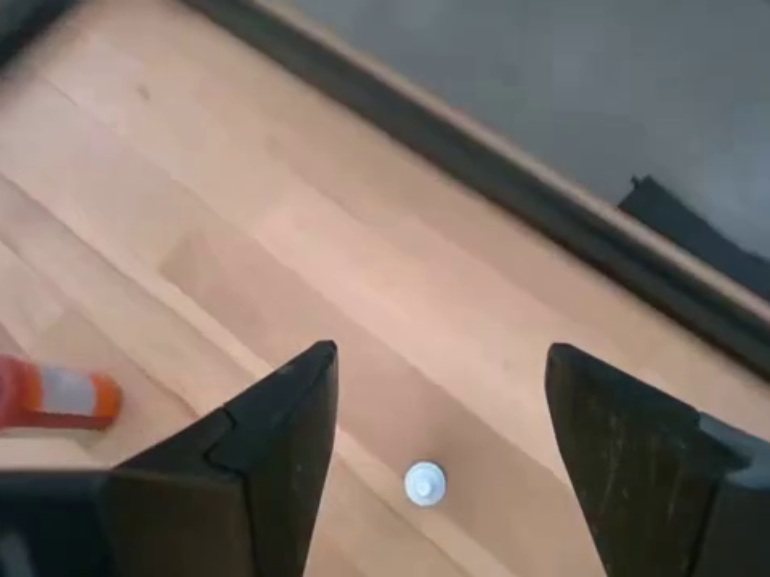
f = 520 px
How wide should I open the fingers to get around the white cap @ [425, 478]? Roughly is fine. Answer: I'd say 0.02m.
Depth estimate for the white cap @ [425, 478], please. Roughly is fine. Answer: Maybe 0.24m.
